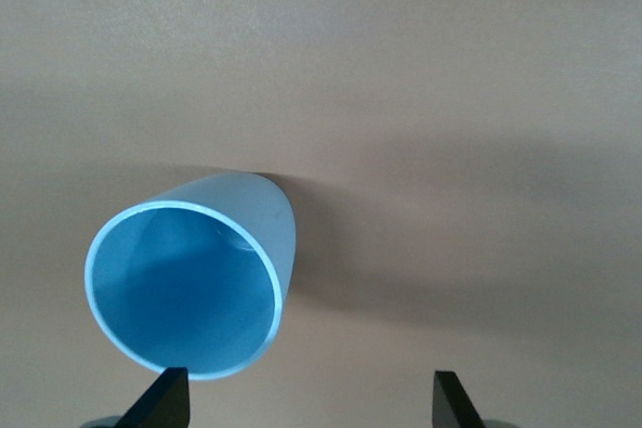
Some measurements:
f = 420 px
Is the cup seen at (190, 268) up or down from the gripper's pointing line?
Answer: The gripper should go up.
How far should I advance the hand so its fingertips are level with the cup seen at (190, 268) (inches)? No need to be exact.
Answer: Around 3 in forward.
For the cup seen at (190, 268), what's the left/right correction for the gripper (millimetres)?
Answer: 74 mm left, approximately.
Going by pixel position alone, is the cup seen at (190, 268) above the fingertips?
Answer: Yes.
